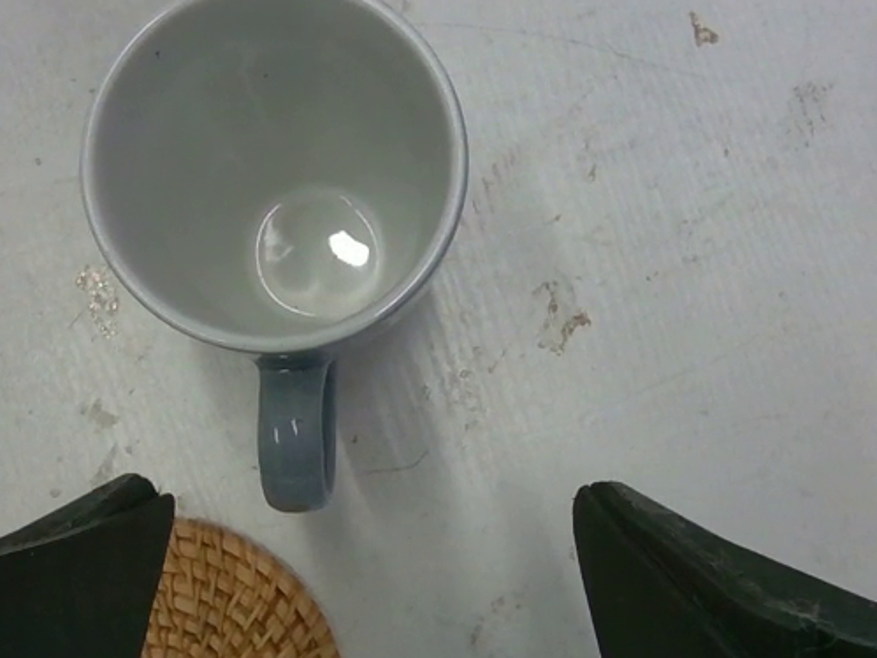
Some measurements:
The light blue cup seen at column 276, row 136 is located 0.09 meters from the end effector's fingertips.
